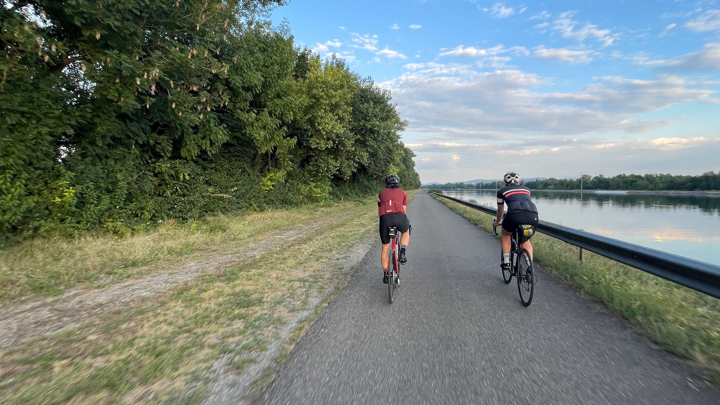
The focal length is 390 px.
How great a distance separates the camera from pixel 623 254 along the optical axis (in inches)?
225

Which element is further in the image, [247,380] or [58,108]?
[58,108]

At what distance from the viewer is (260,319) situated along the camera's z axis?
5.02m

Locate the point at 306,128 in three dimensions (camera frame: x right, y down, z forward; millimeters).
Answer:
(-3123, -4448, 23481)

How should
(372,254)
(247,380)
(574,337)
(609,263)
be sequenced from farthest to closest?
(372,254) > (609,263) > (574,337) > (247,380)

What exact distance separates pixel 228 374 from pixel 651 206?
28.5 meters

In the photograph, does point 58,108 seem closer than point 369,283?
No

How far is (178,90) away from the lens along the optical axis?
10.4 m

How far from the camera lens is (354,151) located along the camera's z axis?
27258 millimetres

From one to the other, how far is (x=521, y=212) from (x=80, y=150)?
10.4 meters

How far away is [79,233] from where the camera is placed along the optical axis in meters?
9.61

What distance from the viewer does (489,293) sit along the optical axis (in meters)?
5.93

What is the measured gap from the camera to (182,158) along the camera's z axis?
14122 mm

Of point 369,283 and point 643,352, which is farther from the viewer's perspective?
point 369,283

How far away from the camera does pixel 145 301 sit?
5880 mm

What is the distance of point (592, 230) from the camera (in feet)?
42.8

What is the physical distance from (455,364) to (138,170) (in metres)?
11.7

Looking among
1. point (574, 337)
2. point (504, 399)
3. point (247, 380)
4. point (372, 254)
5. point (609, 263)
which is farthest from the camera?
point (372, 254)

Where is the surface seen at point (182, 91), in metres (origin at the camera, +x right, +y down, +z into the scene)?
(-4.67, -2.94, 10.52)

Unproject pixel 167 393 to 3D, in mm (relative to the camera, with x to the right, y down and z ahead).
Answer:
(-1522, 1520, 3243)

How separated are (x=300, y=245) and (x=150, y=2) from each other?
652cm

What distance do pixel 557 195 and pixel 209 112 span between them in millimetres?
50541

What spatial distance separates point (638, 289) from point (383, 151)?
29.0 m
